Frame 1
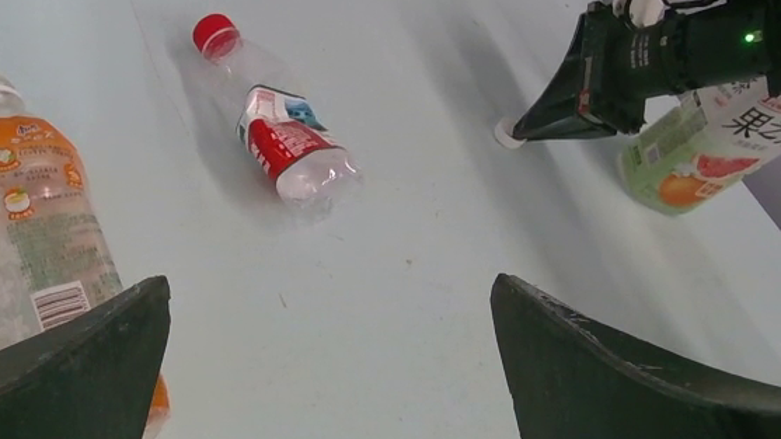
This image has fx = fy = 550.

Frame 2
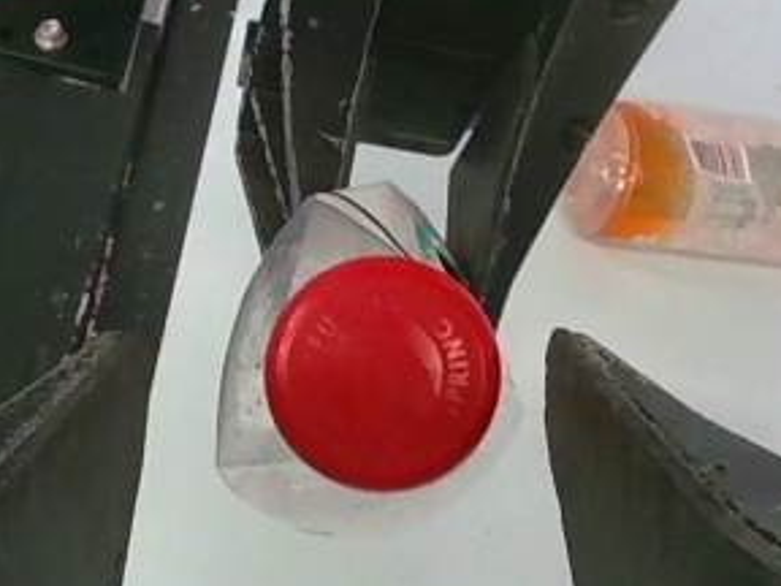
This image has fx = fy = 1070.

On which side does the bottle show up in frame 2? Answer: Right
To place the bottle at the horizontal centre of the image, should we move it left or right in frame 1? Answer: Right
